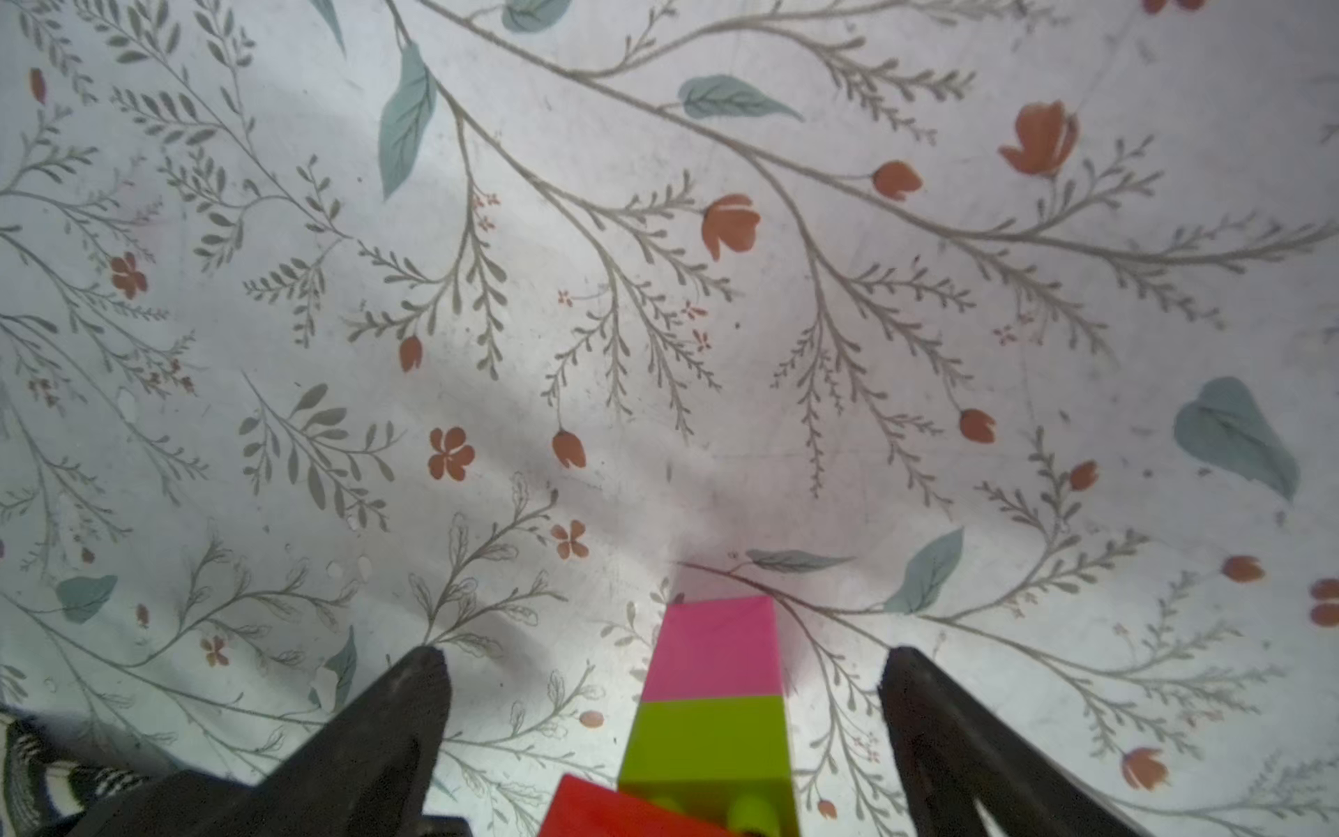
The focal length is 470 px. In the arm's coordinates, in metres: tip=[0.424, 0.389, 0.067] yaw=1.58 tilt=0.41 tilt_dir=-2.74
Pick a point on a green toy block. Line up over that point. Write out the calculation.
Green toy block: pixel (708, 757)
Spot straight below the gripper: (692, 579)
Error right in the picture ≈ 0.009 m
Error up in the picture ≈ -0.008 m
Picture right, in the arm's axes = (cos(yaw), sin(yaw)) = (cos(1.58), sin(1.58)) = (-0.009, 1.000)
Picture up, in the arm's axes = (-sin(yaw), cos(yaw)) = (-1.000, -0.009)
Move = error right · picture right + error up · picture up = 0.009 · (-0.009, 1.000) + (-0.008) · (-1.000, -0.009) = (0.008, 0.009) m
New position = tip + move = (0.424, 0.389) + (0.008, 0.009) = (0.432, 0.398) m
Distance to move = √(0.008² + 0.009²) = 0.012 m
Lined up before the move (within 0.02 m)? 0.012 < 0.02, so yes
